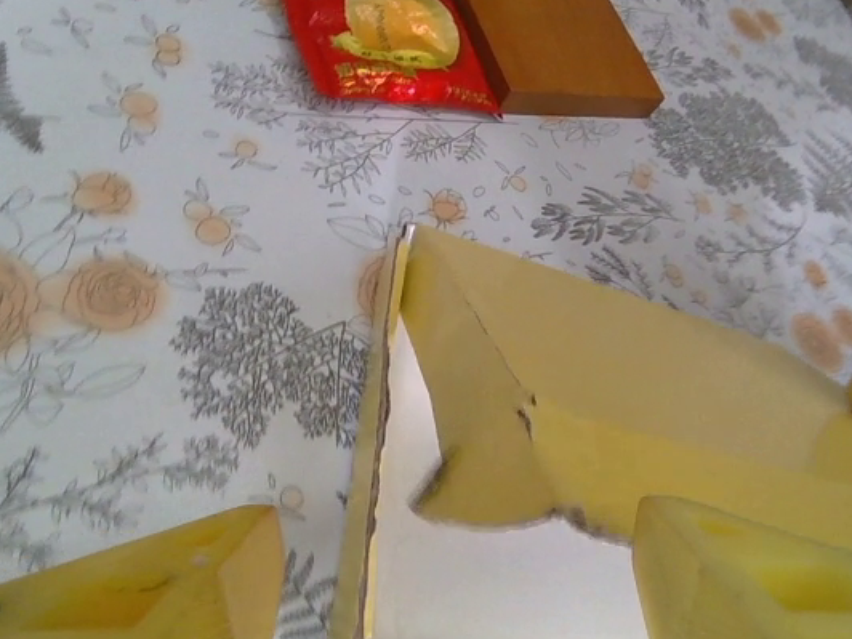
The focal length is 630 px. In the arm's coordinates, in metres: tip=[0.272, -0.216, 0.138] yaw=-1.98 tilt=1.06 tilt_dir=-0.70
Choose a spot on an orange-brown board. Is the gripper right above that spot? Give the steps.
Orange-brown board: pixel (558, 50)
Spot straight below the gripper: (279, 604)
Gap right in the picture ≈ 0.115 m
Gap up in the picture ≈ 0.285 m
Picture right, in the arm's axes = (cos(yaw), sin(yaw)) = (cos(-1.98), sin(-1.98)) = (-0.398, -0.917)
Picture up, in the arm's axes = (-sin(yaw), cos(yaw)) = (0.917, -0.398)
Move = gap right × picture right + gap up × picture up = 0.115 × (-0.398, -0.917) + 0.285 × (0.917, -0.398) = (0.216, -0.219) m
Target = tip + move = (0.272, -0.216) + (0.216, -0.219) = (0.488, -0.435) m
Length of the move = √(0.216² + (-0.219)²) = 0.308 m
Lined up (within 0.02 m)? 0.308 ≥ 0.02, so no
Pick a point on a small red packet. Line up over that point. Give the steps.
Small red packet: pixel (383, 42)
Spot straight below the gripper: (279, 604)
Gap right in the picture ≈ 0.014 m
Gap up in the picture ≈ 0.242 m
Picture right, in the arm's axes = (cos(yaw), sin(yaw)) = (cos(-1.98), sin(-1.98)) = (-0.398, -0.917)
Picture up, in the arm's axes = (-sin(yaw), cos(yaw)) = (0.917, -0.398)
Move = gap right × picture right + gap up × picture up = 0.014 × (-0.398, -0.917) + 0.242 × (0.917, -0.398) = (0.216, -0.109) m
Target = tip + move = (0.272, -0.216) + (0.216, -0.109) = (0.488, -0.325) m
Length of the move = √(0.216² + (-0.109)²) = 0.242 m
Lined up before moving (within 0.02 m)? 0.242 ≥ 0.02, so no
